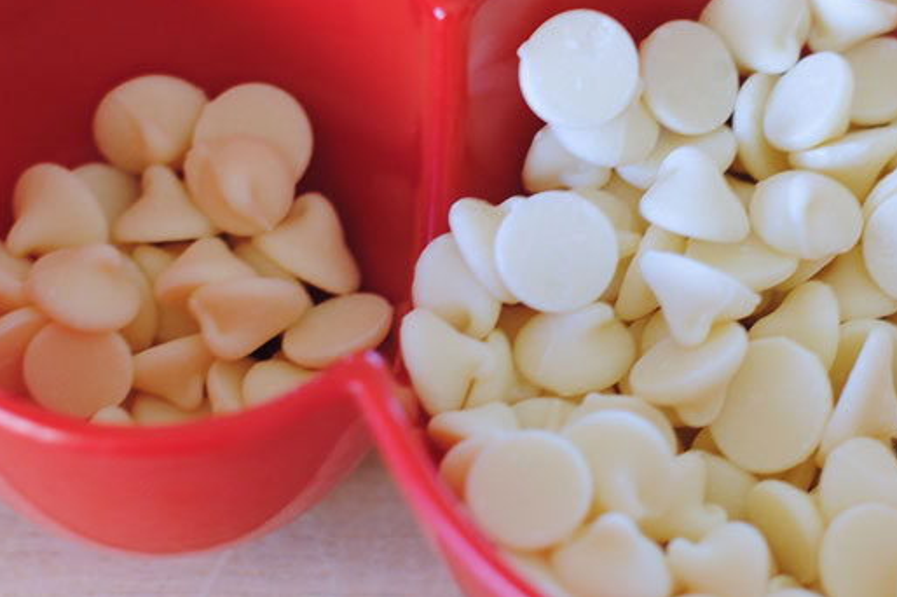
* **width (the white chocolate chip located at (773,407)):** 0.5 in
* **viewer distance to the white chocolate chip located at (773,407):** 9.4 in
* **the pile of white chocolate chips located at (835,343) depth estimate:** 9.6 in
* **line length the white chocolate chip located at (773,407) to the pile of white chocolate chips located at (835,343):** 0.4 in
